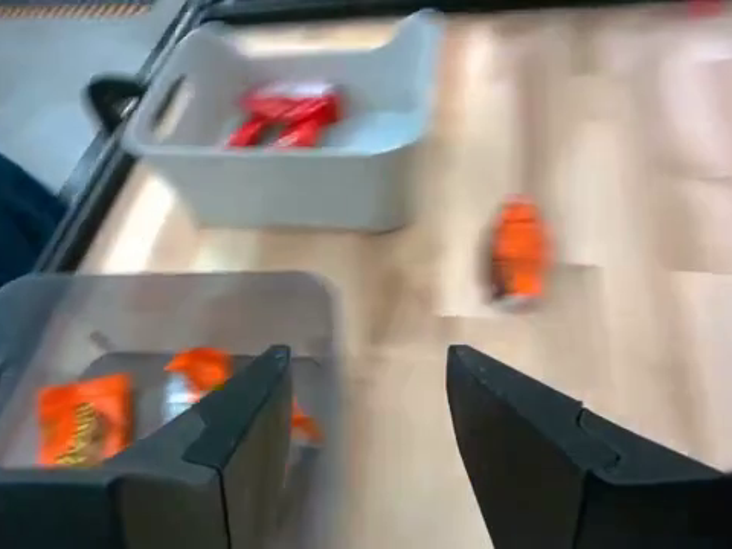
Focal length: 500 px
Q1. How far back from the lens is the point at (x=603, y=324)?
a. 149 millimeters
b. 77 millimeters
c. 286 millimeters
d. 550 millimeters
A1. c

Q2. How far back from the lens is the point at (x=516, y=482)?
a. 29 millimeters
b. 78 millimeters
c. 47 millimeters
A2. b

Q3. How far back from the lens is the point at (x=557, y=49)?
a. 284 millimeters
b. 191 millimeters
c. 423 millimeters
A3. c

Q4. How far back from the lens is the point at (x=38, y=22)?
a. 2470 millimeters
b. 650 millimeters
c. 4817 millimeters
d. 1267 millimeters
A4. a

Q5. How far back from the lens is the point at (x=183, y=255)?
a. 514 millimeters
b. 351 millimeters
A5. b

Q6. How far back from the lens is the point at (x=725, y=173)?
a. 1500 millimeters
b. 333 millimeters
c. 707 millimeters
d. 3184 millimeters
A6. b

